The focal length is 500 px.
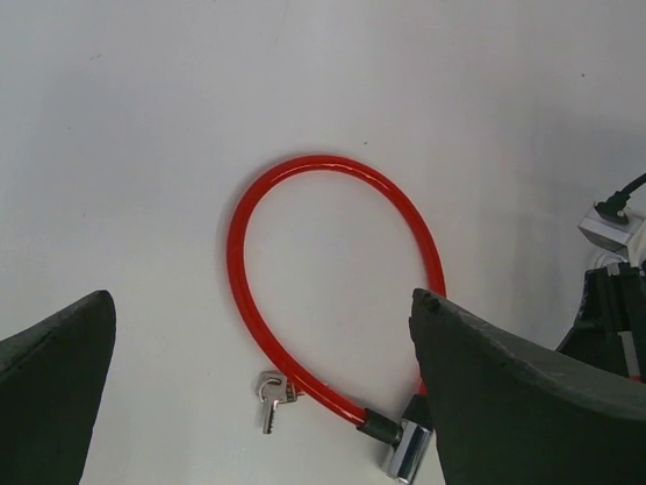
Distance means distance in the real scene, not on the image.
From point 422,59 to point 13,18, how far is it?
13.61 inches

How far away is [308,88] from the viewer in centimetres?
42.2

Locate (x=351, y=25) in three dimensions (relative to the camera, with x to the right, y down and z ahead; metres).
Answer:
(0.024, -0.196, 0.455)

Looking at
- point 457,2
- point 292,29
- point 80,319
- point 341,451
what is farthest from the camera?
point 457,2

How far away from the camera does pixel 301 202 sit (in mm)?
395

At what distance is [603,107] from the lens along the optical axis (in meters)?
0.531

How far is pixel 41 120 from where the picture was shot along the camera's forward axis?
34.2 centimetres

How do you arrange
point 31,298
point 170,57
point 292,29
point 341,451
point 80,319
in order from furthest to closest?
point 292,29, point 170,57, point 341,451, point 31,298, point 80,319

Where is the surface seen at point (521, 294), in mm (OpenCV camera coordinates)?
(165, 44, 442)

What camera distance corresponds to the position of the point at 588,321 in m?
0.370

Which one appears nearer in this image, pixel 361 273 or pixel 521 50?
pixel 361 273

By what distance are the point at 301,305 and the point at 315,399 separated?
0.068m

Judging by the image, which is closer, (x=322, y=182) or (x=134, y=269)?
(x=134, y=269)

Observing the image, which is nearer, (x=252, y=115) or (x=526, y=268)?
(x=252, y=115)

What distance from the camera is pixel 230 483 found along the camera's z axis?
32.8cm

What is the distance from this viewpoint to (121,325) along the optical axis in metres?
0.328

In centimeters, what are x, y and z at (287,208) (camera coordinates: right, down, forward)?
(-2.9, -2.6, 38.9)

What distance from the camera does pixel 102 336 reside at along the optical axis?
13.2 centimetres

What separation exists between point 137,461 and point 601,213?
1.219ft

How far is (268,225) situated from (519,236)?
225 millimetres

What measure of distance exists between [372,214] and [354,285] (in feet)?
0.202

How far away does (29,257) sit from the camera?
0.318 metres

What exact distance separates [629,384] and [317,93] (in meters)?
0.374
